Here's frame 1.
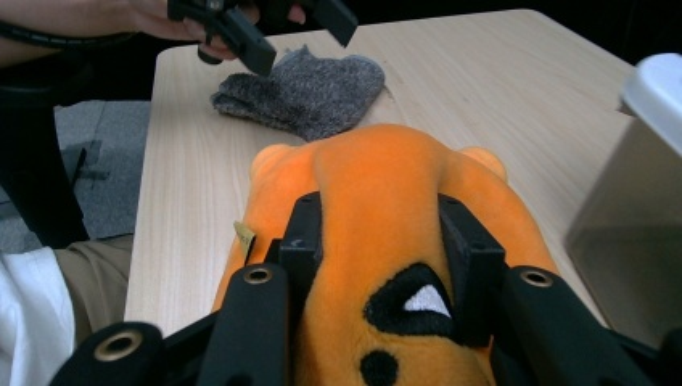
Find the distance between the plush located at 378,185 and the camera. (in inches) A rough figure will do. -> 3
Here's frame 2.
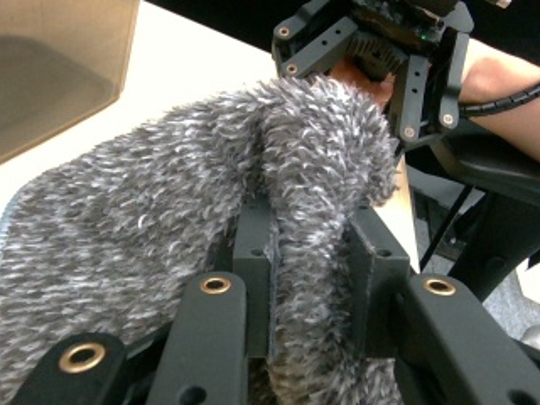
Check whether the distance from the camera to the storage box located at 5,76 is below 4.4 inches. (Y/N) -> N
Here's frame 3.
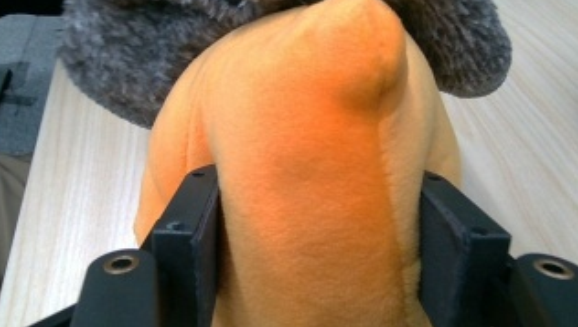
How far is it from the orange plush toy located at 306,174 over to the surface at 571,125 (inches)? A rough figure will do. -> 10
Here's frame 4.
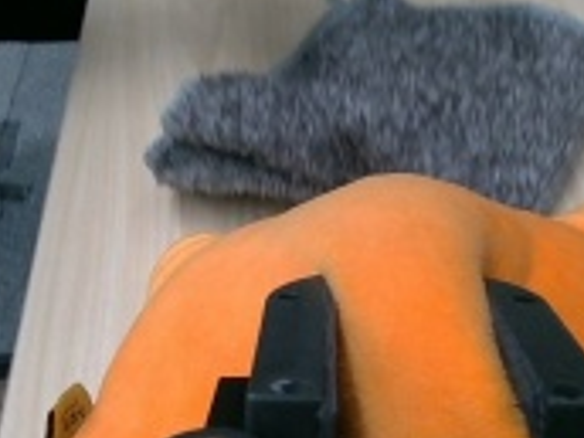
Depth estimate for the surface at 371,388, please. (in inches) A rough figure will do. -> 3
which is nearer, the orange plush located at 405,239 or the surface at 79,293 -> orange plush located at 405,239
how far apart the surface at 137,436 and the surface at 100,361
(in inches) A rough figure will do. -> 7
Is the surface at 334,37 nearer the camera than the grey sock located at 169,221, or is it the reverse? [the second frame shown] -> grey sock located at 169,221
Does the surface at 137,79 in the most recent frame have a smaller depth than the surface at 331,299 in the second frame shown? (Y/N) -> N
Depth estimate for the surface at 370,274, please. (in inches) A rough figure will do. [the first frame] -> 3
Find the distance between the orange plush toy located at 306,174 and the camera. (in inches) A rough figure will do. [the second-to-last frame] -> 3
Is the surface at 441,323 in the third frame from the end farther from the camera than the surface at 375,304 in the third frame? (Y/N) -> N
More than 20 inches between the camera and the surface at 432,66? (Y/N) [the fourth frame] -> N
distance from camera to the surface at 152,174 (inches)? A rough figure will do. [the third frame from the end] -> 4
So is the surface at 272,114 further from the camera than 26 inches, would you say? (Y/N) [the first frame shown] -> N
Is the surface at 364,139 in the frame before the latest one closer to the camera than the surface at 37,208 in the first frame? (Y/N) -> Y
